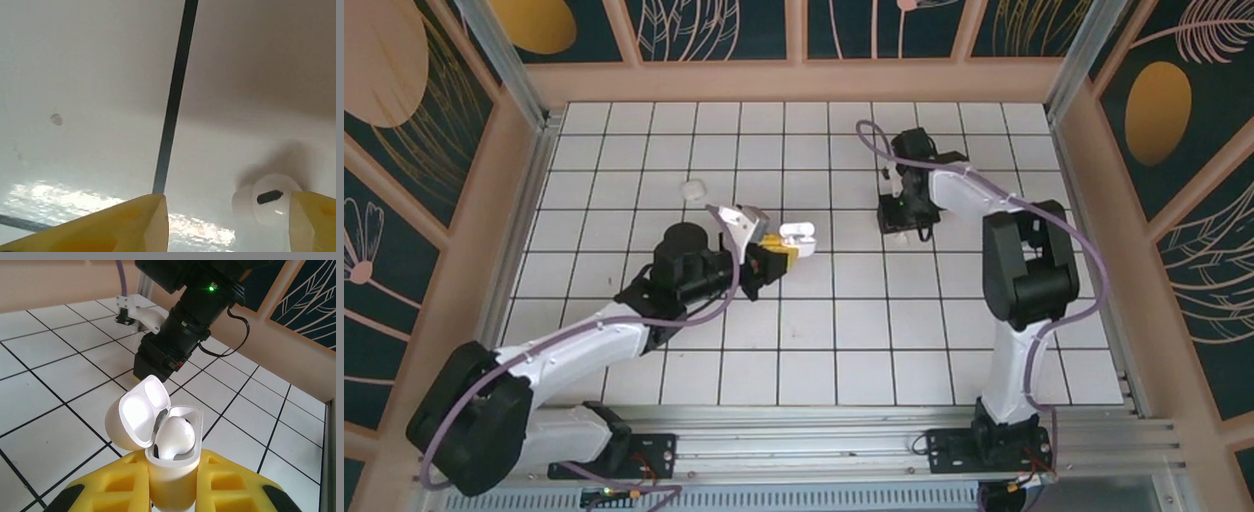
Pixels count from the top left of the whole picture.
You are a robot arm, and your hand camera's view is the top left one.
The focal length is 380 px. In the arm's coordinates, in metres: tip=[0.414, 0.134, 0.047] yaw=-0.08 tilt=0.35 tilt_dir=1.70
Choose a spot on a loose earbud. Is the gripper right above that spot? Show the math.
Loose earbud: pixel (268, 197)
Going straight down, the gripper lands at: (234, 168)
Gap right in the image ≈ 0.010 m
Gap up in the image ≈ -0.004 m
Image right, in the arm's axes = (cos(yaw), sin(yaw)) = (cos(-0.08), sin(-0.08)) = (0.997, -0.080)
Image up, in the arm's axes = (-sin(yaw), cos(yaw)) = (0.080, 0.997)
Move = gap right × image right + gap up × image up = 0.010 × (0.997, -0.080) + (-0.004) × (0.080, 0.997) = (0.010, -0.005) m
Goal = tip + move = (0.414, 0.134) + (0.010, -0.005) = (0.424, 0.129) m
Distance to move = √(0.010² + (-0.005)²) = 0.011 m
Lined up (within 0.02 m)? 0.011 < 0.02, so yes
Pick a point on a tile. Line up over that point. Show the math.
Tile: pixel (57, 30)
Going straight down, the gripper lands at: (234, 168)
Gap right in the image ≈ -0.055 m
Gap up in the image ≈ 0.046 m
Image right, in the arm's axes = (cos(yaw), sin(yaw)) = (cos(-0.08), sin(-0.08)) = (0.997, -0.080)
Image up, in the arm's axes = (-sin(yaw), cos(yaw)) = (0.080, 0.997)
Move = gap right × image right + gap up × image up = -0.055 × (0.997, -0.080) + 0.046 × (0.080, 0.997) = (-0.051, 0.050) m
Goal = tip + move = (0.414, 0.134) + (-0.051, 0.050) = (0.363, 0.184) m
Distance to move = √((-0.051)² + 0.050²) = 0.071 m
Already lined up (within 0.02 m)? 0.071 ≥ 0.02, so no
